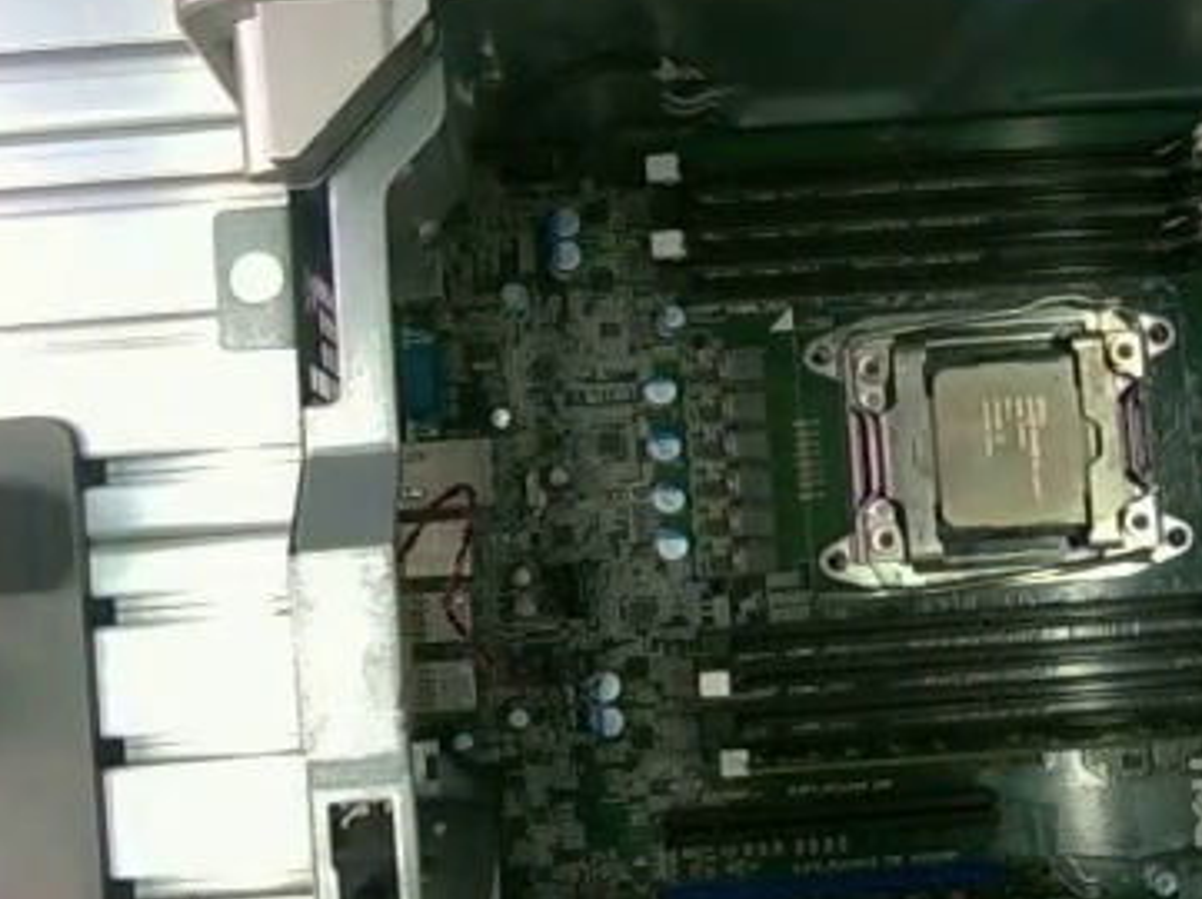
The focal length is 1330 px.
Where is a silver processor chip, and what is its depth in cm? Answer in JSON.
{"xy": [1013, 434], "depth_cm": 35.3}
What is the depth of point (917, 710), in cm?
35.5
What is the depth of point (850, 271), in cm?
35.9
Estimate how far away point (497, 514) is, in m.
0.357
